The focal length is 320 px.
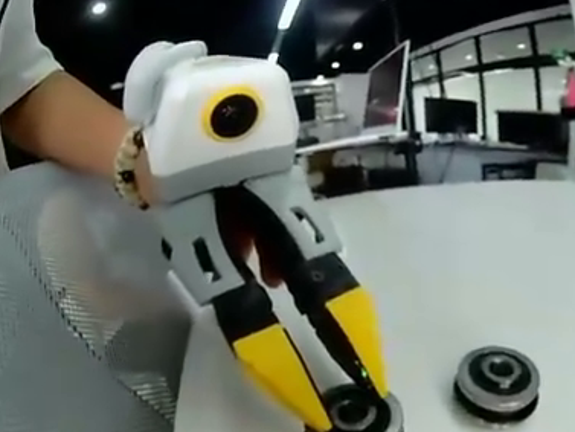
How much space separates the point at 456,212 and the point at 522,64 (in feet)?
11.953

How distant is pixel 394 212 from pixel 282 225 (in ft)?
1.141

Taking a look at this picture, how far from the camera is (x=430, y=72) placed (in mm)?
4201

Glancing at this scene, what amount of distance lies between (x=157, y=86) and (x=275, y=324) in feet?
0.402

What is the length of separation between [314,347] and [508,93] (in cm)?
403.7

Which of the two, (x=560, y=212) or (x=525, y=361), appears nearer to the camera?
(x=525, y=361)

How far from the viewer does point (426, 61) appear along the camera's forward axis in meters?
4.238

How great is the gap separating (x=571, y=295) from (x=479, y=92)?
4.236 m

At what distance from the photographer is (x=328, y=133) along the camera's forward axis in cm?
439.7

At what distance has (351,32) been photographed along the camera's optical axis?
73.0 cm

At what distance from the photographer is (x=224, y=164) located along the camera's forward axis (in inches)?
5.90

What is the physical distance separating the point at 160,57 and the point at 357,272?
0.234 m

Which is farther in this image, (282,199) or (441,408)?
(282,199)

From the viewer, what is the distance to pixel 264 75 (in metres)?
0.138

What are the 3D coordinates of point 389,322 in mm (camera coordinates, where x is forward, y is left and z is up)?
(198, -68, -70)

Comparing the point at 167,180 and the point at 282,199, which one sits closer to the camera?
the point at 167,180

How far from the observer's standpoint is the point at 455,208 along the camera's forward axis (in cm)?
45.4

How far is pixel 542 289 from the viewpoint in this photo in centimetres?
19.7

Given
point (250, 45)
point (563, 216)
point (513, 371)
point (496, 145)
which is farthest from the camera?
point (250, 45)

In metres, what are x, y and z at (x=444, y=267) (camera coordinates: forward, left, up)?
(0.263, -0.141, -0.043)

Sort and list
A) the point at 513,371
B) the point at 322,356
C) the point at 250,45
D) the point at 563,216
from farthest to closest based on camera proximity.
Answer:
the point at 250,45 > the point at 563,216 > the point at 322,356 > the point at 513,371

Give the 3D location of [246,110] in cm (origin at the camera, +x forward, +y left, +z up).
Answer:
(13.9, 2.0, 4.8)

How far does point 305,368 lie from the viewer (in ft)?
0.370
